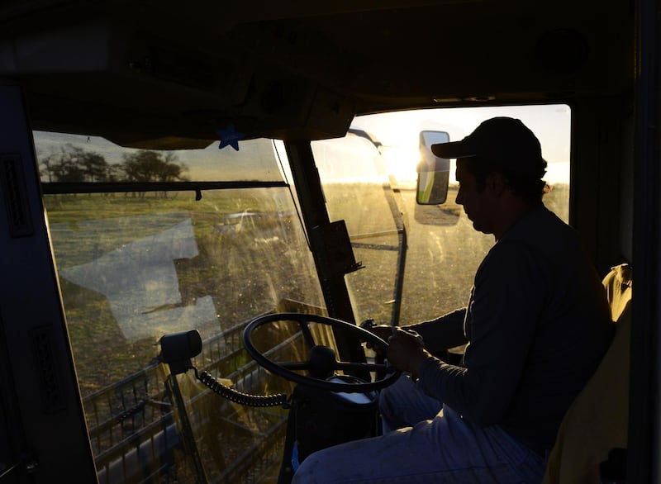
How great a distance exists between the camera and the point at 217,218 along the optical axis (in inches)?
96.3

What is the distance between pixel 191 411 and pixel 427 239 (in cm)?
475

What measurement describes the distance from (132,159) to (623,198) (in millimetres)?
2061

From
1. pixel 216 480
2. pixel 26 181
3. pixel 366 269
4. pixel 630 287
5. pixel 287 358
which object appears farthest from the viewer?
pixel 366 269

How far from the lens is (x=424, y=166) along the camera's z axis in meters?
3.08

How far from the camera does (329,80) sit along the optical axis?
2.53 m

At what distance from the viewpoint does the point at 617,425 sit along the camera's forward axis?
1270 mm

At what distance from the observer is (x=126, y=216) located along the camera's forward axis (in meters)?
2.01

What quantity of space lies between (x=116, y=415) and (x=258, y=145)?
1.37 meters

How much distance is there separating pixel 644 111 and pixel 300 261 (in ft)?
7.10

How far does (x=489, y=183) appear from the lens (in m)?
1.84

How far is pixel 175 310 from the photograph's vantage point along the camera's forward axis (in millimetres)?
2186

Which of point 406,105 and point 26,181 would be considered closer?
point 26,181

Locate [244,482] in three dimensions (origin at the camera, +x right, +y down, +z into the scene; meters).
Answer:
(-0.34, 0.94, 2.36)

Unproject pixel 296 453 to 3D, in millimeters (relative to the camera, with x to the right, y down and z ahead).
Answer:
(-119, 733, 2086)

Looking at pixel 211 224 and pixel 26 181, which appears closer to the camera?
pixel 26 181

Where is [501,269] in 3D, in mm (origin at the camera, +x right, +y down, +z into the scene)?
(446, 72, 1570)

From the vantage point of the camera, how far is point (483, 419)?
158 centimetres

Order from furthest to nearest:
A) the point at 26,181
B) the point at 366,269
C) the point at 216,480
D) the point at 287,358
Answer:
the point at 366,269 → the point at 287,358 → the point at 216,480 → the point at 26,181

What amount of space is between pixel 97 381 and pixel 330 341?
139 centimetres

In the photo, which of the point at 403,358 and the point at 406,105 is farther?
the point at 406,105

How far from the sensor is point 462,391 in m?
1.62

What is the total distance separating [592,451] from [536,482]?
1.33 ft
